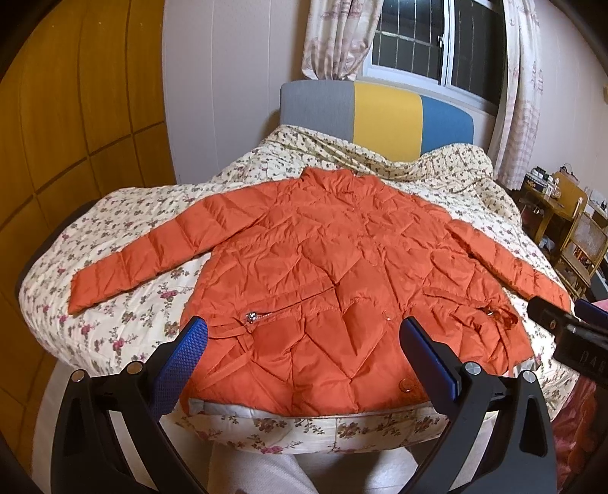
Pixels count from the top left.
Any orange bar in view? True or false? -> False
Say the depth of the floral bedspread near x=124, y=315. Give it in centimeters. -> ~28.1 centimetres
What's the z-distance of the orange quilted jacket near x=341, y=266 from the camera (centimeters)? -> ~33.4 centimetres
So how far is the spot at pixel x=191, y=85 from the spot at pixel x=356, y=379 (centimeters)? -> ~178.5 centimetres
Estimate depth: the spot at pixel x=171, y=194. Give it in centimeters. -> ~56.0 centimetres
